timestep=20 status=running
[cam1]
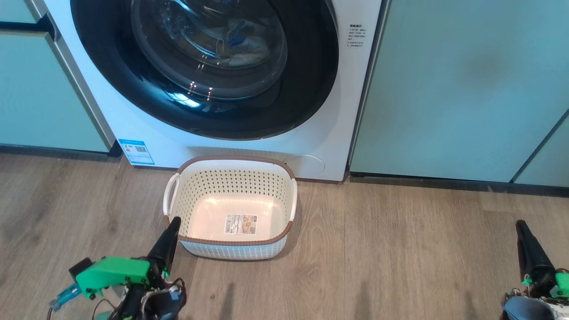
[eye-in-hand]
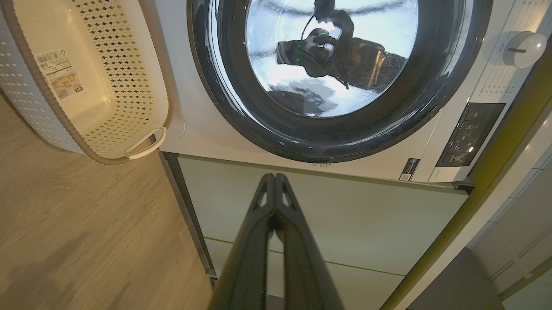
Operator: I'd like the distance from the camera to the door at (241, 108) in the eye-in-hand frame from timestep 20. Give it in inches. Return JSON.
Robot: {"value_in": 17.7}
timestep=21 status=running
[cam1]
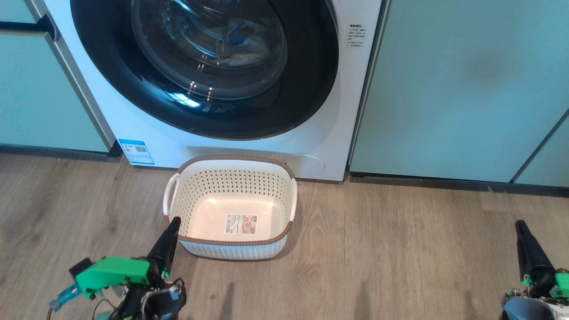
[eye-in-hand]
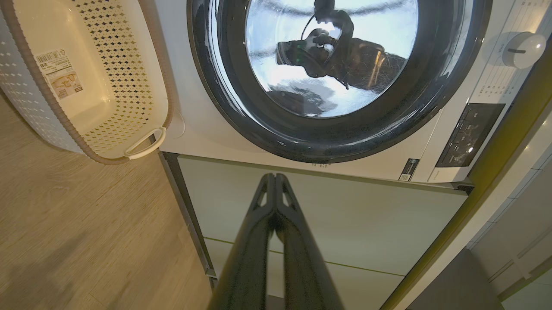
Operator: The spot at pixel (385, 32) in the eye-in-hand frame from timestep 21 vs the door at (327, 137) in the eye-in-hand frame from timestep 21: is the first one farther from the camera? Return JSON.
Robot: {"value": false}
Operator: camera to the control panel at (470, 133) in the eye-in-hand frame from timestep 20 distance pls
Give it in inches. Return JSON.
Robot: {"value_in": 16.2}
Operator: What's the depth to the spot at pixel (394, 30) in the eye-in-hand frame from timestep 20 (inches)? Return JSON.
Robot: {"value_in": 14.1}
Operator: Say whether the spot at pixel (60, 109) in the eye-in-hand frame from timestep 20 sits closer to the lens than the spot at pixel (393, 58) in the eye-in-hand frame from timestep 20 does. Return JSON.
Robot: {"value": true}
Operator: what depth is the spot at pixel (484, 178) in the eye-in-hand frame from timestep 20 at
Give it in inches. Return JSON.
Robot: {"value_in": 18.0}
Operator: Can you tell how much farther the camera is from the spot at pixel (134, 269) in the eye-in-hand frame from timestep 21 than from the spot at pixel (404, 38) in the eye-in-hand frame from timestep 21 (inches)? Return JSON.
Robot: {"value_in": 10.0}
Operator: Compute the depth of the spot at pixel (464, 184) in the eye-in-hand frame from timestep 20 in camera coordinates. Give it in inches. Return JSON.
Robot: {"value_in": 18.9}
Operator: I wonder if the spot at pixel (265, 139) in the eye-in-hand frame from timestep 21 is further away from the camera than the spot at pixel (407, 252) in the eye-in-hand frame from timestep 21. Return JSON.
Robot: {"value": false}
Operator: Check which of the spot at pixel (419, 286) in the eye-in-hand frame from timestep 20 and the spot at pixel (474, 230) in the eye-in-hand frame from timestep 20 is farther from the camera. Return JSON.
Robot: {"value": "spot at pixel (419, 286) in the eye-in-hand frame from timestep 20"}
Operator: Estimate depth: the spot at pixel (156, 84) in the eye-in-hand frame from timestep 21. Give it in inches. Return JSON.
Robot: {"value_in": 18.4}
